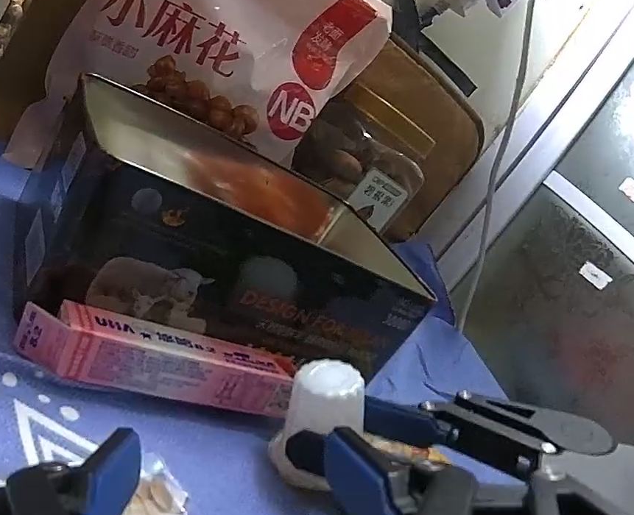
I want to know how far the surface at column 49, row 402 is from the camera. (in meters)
Maybe 0.172 m.
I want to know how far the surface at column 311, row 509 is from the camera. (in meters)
Maybe 0.219 m.
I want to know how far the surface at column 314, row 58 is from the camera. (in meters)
Maybe 0.399 m.
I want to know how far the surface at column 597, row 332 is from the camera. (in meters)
Maybe 0.587 m.
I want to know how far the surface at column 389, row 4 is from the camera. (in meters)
Maybe 0.482 m.
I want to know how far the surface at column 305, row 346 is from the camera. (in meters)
Maybe 0.267 m.
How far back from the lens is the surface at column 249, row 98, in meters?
Somewhere near 0.362 m.
